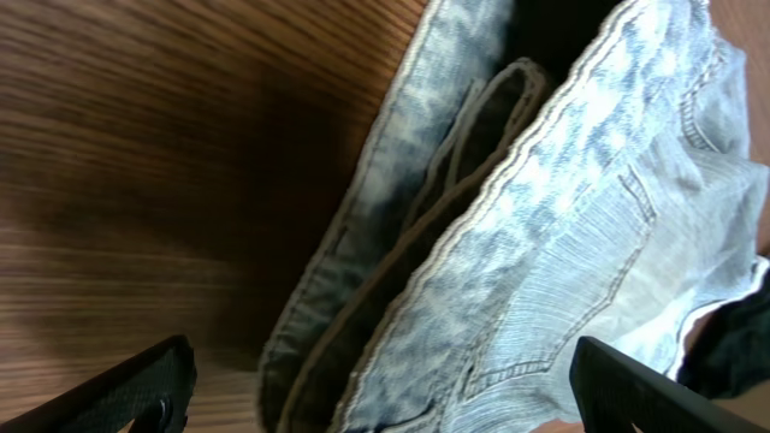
How far forward of the tool tip is the denim garment located at (603, 235), along the tool axis?
A) 10.7 cm
B) 21.9 cm
C) 2.5 cm
D) 5.2 cm
Answer: A
If I wanted my jaws lined up with the denim garment located at (603, 235), how far would I slide sideways?
A) right: 11.3 cm
B) left: 11.3 cm
Answer: A
